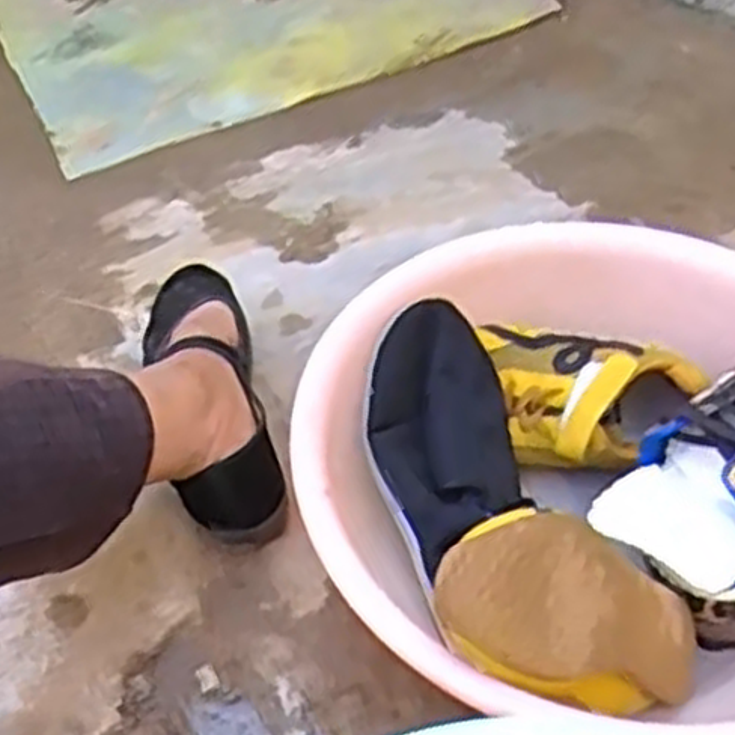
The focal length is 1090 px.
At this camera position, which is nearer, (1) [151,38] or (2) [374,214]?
(2) [374,214]

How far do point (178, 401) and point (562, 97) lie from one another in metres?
0.617

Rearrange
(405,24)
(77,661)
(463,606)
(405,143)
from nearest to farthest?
(463,606) → (77,661) → (405,143) → (405,24)

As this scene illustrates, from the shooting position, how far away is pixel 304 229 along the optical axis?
976 millimetres

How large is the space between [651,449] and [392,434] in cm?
15.9

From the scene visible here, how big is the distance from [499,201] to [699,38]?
331 millimetres

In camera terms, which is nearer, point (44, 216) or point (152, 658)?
point (152, 658)

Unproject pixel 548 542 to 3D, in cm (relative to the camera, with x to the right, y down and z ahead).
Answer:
(9.1, 8.9, 56.7)

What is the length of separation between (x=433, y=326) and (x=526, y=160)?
37.2cm

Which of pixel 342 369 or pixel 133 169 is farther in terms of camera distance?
pixel 133 169

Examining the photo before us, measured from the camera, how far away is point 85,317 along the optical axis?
2.988ft

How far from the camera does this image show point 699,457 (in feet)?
2.257

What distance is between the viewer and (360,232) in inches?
37.98

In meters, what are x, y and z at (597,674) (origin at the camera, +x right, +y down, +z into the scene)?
(0.117, 0.158, 0.580)

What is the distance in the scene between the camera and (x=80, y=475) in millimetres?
579

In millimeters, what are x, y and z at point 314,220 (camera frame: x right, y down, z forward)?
(-49, -133, 983)

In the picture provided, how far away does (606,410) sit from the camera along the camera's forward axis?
0.755m

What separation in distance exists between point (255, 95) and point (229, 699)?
672 millimetres

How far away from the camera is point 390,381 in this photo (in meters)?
0.711

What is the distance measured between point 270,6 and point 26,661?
0.826 m

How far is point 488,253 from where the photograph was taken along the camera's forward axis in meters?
0.756

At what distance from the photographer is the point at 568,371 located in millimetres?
753

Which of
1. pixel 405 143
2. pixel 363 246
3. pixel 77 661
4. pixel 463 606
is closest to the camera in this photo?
pixel 463 606
